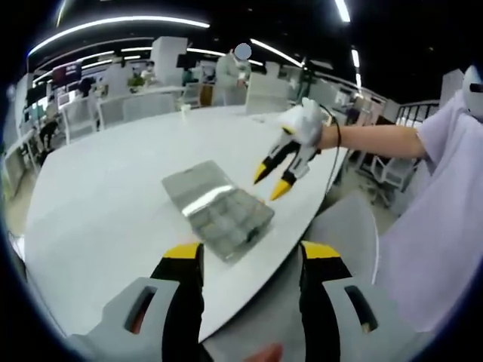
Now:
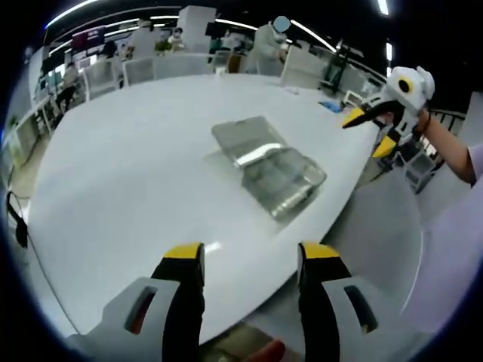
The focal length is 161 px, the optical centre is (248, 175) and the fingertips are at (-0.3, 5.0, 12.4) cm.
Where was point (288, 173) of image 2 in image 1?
[235, 216]
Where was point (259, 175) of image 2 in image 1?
[208, 220]
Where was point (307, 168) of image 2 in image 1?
[254, 208]
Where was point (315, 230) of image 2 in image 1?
[265, 266]
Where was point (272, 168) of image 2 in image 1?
[220, 212]
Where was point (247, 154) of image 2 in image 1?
[194, 201]
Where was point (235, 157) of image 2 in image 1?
[183, 207]
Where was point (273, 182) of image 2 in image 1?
[221, 225]
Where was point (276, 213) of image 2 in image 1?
[223, 254]
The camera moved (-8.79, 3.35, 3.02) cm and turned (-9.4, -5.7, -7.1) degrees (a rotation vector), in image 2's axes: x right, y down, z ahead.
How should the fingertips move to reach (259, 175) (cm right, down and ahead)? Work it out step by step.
Same point in image 1: (208, 220)
Lens distortion: too large to triangulate
Depth by eye ≈ 30.7 cm
Right of the camera = (x − centre x) × depth ÷ focal length = (259 − 248) × 30.7 ÷ 161 = 2.1 cm
Down from the camera = (y − centre y) × depth ÷ focal length = (175 − 175) × 30.7 ÷ 161 = 0.0 cm
From the fingertips = (right, down, depth) − fingertips = (2.1, 0.0, 30.7) − (-0.3, 5.0, 12.4) = (2.4, -5.0, 18.3) cm
Between the fingers? no
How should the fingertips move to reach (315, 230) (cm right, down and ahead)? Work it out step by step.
Same point in image 1: (265, 266)
Lens distortion: too large to triangulate
Depth by eye ≈ 28.7 cm
Right of the camera ≈ 13.3 cm
Down from the camera ≈ 11.0 cm
From the fingertips = (right, down, depth) − fingertips = (13.3, 11.0, 28.7) − (-0.3, 5.0, 12.4) = (13.6, 6.0, 16.3) cm
Between the fingers? no
